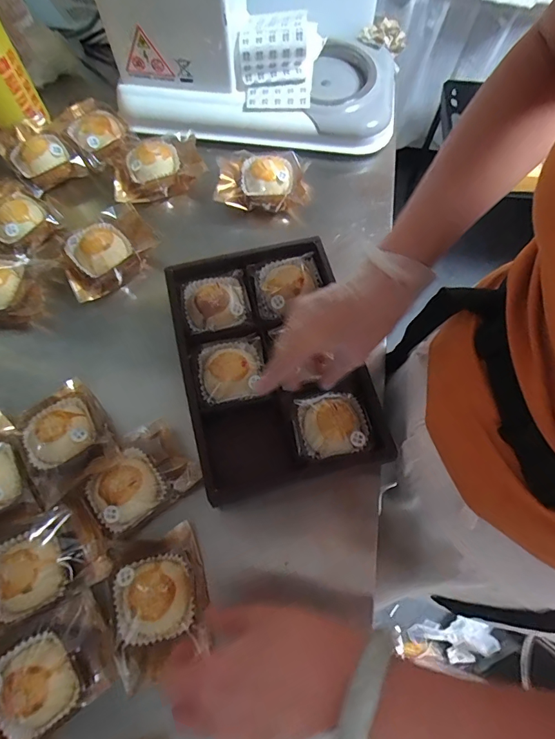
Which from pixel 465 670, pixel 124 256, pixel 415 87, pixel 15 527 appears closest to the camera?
pixel 15 527

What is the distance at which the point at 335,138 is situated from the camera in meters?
0.592

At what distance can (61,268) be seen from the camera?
515 mm

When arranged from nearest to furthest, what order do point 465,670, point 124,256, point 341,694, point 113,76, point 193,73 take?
point 341,694
point 124,256
point 193,73
point 113,76
point 465,670

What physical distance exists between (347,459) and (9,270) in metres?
0.438

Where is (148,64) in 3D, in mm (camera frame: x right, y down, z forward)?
(-173, -410, 568)

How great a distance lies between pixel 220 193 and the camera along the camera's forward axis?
54.9 centimetres

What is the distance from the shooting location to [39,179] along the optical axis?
572 millimetres

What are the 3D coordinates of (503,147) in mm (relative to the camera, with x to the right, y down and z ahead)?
(171, -167, 319)

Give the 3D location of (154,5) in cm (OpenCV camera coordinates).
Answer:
(-16.8, -49.7, 57.6)

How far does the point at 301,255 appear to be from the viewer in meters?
0.480

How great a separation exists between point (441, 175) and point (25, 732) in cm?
55.6

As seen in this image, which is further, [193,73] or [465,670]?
[465,670]

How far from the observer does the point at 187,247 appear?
1.891ft

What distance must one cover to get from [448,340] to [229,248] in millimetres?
345

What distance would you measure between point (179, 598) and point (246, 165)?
0.508 meters

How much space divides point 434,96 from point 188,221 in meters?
1.335

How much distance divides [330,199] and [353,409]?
1.039 feet

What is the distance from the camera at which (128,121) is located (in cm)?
60.9

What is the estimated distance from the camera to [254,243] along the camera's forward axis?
1.919ft

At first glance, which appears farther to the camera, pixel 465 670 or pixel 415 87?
pixel 415 87

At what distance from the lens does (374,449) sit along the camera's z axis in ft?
1.349

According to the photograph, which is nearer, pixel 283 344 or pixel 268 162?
pixel 283 344
